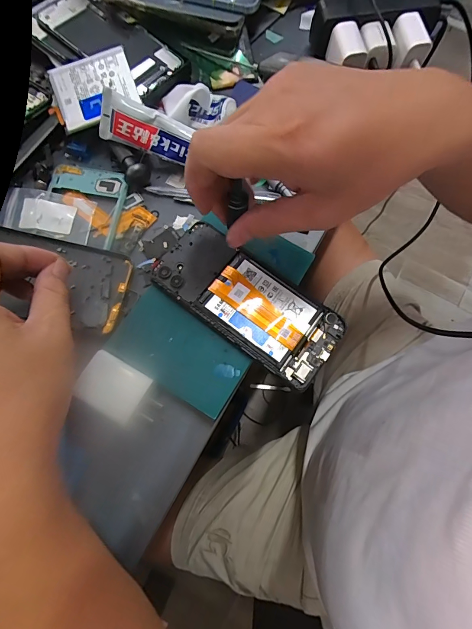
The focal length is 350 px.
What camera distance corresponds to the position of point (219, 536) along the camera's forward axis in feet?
1.506

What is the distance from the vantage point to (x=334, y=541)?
294mm

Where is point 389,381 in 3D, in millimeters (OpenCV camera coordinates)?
(170, 75, 384)

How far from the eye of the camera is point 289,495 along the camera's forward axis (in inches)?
18.97

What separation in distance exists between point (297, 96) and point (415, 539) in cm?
26.6

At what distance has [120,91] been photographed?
32.9 centimetres

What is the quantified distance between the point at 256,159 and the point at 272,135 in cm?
1.3

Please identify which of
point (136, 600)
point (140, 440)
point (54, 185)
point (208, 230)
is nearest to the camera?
point (136, 600)

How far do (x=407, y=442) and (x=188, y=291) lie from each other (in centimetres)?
21.6

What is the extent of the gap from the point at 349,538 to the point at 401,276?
3.220ft

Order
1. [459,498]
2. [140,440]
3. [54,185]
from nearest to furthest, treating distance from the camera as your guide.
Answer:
1. [459,498]
2. [140,440]
3. [54,185]

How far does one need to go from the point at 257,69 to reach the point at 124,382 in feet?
1.139

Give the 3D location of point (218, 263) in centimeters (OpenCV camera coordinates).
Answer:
(-1.5, -4.3, 29.3)

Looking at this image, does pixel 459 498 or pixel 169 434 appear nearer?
pixel 459 498

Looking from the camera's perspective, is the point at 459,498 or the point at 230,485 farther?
the point at 230,485

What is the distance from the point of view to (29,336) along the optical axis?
0.197 meters

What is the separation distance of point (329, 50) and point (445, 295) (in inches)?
37.22

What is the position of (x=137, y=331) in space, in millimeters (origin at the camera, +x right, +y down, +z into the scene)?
(-83, 14, 292)

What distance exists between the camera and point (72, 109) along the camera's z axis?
32.2 centimetres

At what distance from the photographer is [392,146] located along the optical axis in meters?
0.179

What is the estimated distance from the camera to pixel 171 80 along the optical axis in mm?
355

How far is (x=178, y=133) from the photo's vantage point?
32.3 centimetres

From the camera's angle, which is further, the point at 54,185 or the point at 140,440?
the point at 54,185
